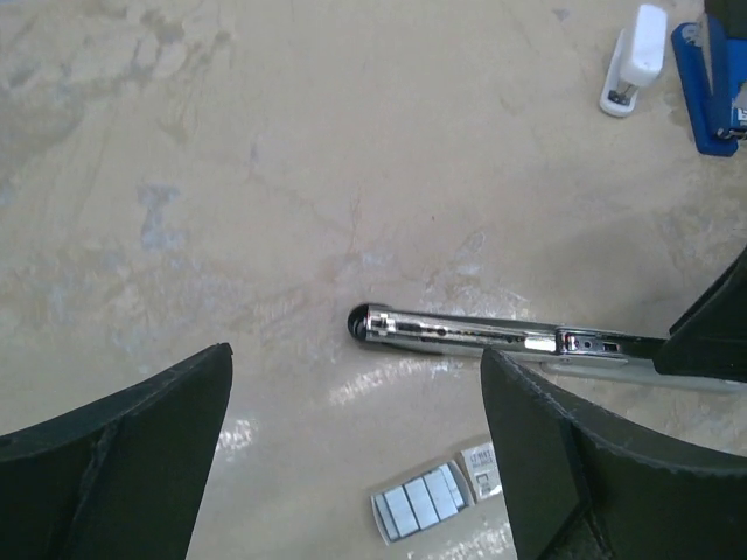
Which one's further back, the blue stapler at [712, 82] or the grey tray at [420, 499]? blue stapler
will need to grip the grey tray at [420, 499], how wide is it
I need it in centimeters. 2.8
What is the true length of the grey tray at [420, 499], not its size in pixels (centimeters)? 6.1
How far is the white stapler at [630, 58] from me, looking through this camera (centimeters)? 36.4
